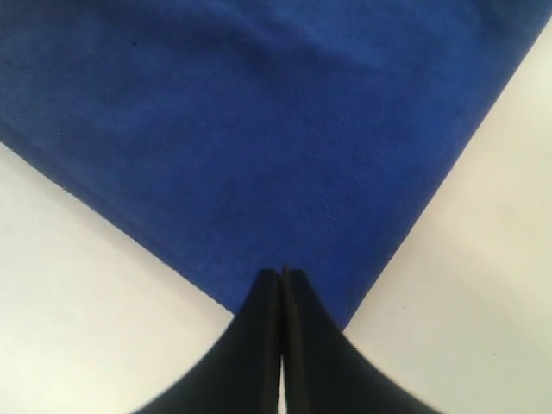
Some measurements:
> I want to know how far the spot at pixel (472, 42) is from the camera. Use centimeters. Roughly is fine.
24 centimeters
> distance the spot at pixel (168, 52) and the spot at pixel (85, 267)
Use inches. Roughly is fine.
4 inches
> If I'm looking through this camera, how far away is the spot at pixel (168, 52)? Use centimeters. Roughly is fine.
20 centimeters
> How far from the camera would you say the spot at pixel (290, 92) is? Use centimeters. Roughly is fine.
22 centimeters
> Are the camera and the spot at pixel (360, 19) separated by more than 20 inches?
no
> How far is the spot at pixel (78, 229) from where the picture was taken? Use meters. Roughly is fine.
0.19 meters
